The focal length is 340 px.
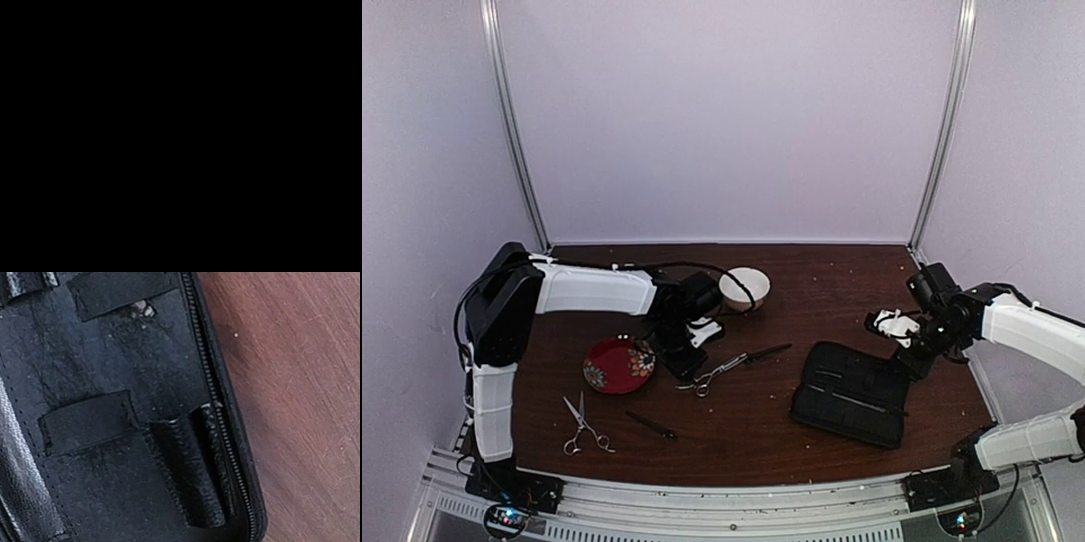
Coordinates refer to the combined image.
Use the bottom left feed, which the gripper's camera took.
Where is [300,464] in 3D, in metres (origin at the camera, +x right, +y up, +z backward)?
(0.068, -0.033, -0.184)

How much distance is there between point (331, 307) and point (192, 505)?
0.13 m

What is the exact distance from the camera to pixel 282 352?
170 mm

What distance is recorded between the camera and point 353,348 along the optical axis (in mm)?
180

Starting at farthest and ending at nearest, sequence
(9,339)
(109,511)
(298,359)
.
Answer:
(298,359)
(109,511)
(9,339)

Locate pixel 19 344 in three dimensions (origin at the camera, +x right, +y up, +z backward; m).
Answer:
(-0.066, 0.025, -0.130)

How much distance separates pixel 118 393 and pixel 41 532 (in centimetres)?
7.8

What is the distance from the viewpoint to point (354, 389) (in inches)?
7.28

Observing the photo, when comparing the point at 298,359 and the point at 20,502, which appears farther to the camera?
the point at 298,359

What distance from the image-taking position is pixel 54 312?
0.423 ft

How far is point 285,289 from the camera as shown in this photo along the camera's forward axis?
0.17m

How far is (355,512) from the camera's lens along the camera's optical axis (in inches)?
7.94

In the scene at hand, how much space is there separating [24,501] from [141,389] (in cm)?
7.7

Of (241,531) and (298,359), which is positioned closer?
(241,531)

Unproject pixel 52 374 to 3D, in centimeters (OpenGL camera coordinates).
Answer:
(-5.2, 1.3, -13.4)

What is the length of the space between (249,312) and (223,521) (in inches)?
3.89

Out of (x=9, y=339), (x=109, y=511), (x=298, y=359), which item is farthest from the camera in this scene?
(x=298, y=359)

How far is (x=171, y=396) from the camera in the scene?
0.14 m

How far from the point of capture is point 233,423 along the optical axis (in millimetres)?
138

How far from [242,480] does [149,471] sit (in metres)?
0.04

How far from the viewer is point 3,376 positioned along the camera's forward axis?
13.3 centimetres

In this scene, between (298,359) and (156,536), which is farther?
(298,359)

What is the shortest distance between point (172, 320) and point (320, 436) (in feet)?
0.36
